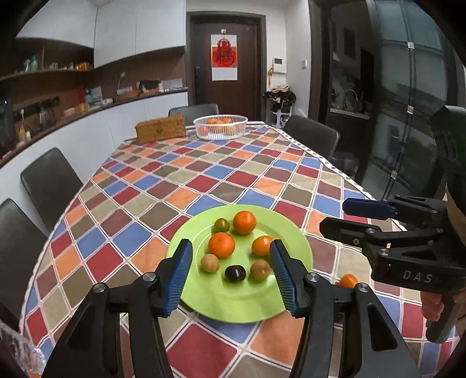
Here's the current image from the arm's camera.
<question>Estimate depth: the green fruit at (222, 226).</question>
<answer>0.300 metres</answer>
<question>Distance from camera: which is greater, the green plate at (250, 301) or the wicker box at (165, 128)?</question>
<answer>the wicker box</answer>
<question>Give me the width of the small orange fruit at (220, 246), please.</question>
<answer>0.039 metres</answer>
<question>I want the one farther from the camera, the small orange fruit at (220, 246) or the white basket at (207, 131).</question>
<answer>the white basket</answer>
